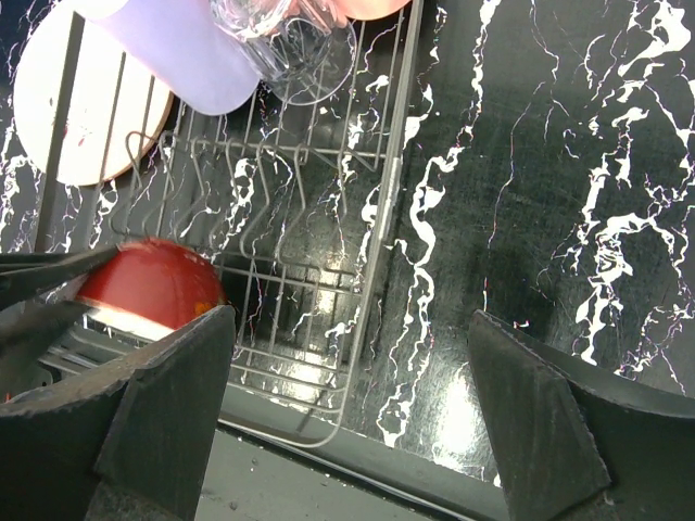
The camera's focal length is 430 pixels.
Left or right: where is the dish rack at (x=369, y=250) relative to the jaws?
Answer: right
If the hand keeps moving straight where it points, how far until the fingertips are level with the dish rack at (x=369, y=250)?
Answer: 6.0 in
